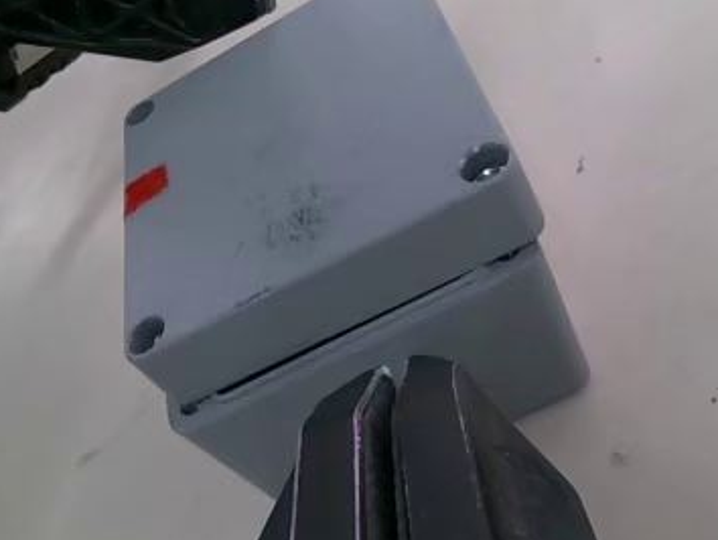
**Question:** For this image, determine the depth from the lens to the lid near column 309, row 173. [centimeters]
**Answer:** Estimated at 12.6 centimeters.

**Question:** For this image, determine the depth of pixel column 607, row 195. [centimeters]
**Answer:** Estimated at 17.4 centimeters.

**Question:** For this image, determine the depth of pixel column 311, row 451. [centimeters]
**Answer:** Estimated at 8.9 centimeters.

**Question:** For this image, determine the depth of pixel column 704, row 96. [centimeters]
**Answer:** Estimated at 18.9 centimeters.

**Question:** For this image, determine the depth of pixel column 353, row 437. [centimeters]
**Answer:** Estimated at 8.7 centimeters.

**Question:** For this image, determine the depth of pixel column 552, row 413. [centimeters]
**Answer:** Estimated at 14.2 centimeters.

